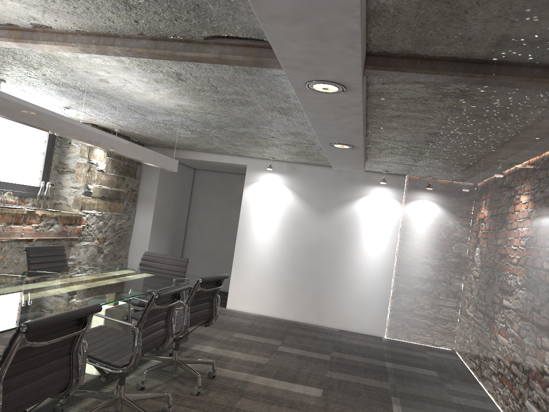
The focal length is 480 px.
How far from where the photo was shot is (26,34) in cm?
260

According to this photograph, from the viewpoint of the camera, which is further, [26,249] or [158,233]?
[158,233]

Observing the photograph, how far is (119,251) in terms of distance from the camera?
671cm

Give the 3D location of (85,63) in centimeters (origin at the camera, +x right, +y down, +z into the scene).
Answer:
(-123, -93, 310)

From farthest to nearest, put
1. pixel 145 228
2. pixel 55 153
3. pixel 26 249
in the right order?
pixel 145 228 → pixel 55 153 → pixel 26 249

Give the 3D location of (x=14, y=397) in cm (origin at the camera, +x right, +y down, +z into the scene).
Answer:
(-96, 70, 175)

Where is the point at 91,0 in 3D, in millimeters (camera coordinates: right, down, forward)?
(-805, -901, 2090)

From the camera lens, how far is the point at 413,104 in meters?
2.98

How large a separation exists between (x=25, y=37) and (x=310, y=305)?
4818mm

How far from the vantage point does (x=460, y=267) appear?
2.07 metres

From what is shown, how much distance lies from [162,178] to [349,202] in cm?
278

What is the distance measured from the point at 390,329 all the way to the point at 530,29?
14.5ft

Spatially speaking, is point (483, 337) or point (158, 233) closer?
point (483, 337)

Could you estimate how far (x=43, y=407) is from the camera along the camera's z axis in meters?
2.85

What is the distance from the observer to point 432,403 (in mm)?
2280

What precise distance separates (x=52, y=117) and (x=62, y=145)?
10.9 feet

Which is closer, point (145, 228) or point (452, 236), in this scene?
point (452, 236)

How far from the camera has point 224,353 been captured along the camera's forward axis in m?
4.50

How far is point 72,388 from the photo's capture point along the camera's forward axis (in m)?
2.10

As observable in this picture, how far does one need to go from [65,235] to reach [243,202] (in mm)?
2363

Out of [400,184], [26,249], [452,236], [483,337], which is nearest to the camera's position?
[483,337]

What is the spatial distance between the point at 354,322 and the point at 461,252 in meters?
4.43

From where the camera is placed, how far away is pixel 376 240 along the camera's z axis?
6.32m
